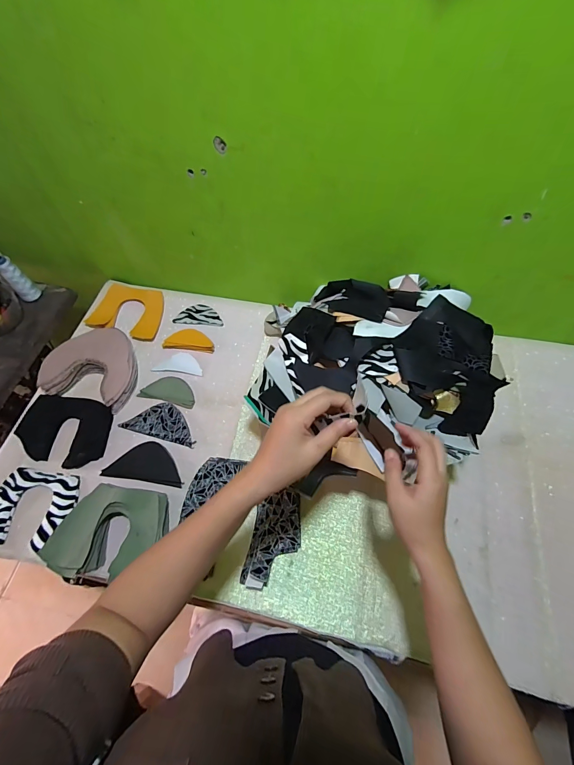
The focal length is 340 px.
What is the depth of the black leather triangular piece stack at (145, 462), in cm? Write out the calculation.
Endpoints: (100, 473), (181, 486)
Real span: about 15.1 cm
Apparent span = sqrt((181 - 100)^2 + (486 - 473)^2) = 82 px
Depth = focal length * real span / apparent span = 340 * 15.1 / 82 = 62.6 cm
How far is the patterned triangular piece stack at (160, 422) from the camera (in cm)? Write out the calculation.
Endpoints: (120, 424), (194, 444)
Real span: about 15.0 cm
Apparent span = sqrt((194 - 120)^2 + (444 - 424)^2) = 77 px
Depth = focal length * real span / apparent span = 340 * 15.0 / 77 = 66.2 cm
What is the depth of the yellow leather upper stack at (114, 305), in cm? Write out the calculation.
Endpoints: (86, 317), (156, 335)
Real span: about 16.7 cm
Apparent span = sqrt((156 - 86)^2 + (335 - 317)^2) = 72 px
Depth = focal length * real span / apparent span = 340 * 16.7 / 72 = 78.9 cm
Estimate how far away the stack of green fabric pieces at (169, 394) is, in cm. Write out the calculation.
Endpoints: (140, 389), (194, 403)
Real span: about 11.4 cm
Apparent span = sqrt((194 - 140)^2 + (403 - 389)^2) = 56 px
Depth = focal length * real span / apparent span = 340 * 11.4 / 56 = 69.2 cm
